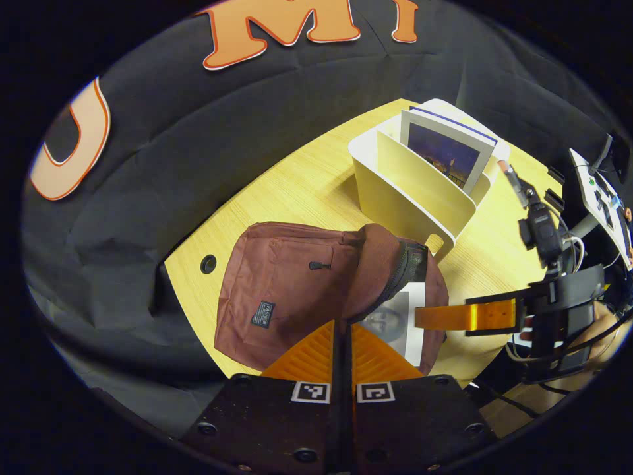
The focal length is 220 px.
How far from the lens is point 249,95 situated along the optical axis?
32.9cm

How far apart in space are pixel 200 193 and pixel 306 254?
1.075ft

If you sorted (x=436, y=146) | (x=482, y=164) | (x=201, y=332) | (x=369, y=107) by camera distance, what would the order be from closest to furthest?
1. (x=482, y=164)
2. (x=436, y=146)
3. (x=201, y=332)
4. (x=369, y=107)

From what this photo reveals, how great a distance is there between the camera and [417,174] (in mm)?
348

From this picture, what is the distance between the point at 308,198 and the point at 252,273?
0.268 metres

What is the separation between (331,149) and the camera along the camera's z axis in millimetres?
606

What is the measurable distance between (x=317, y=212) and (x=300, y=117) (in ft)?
0.983

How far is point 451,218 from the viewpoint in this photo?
35.4cm

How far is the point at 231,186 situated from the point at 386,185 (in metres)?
0.408

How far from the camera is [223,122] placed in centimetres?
34.6

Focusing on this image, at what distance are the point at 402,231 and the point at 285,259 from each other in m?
0.228

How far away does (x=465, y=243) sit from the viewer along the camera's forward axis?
0.376 m

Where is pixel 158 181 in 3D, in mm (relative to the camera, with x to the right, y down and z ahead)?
(-332, -132, 335)

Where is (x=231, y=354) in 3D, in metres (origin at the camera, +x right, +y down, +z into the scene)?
(-0.139, 0.207, 0.266)

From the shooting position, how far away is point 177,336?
1.528 ft

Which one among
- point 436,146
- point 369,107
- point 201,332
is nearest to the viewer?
point 436,146

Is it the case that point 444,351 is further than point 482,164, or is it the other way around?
point 444,351

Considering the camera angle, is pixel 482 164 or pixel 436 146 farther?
pixel 436 146

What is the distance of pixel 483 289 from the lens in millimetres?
320

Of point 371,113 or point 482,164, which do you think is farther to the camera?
point 371,113

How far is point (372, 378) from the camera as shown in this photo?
72mm

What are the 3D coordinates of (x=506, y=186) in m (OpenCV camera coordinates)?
(0.534, -0.173, 0.402)

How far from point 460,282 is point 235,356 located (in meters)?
0.440
